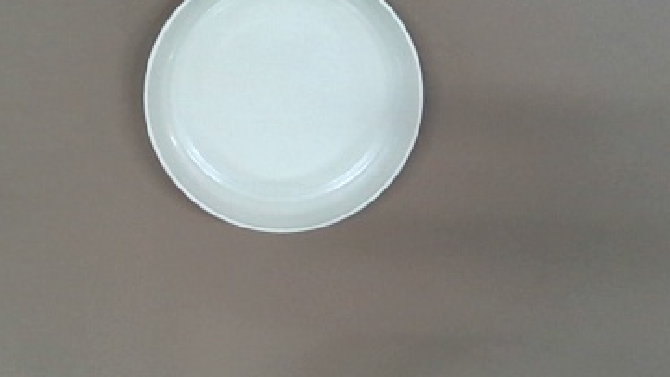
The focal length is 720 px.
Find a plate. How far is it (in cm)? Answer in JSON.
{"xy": [284, 78], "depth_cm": 52.4}
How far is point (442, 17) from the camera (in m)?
0.518
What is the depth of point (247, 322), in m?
0.601
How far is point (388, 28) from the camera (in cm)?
50.1
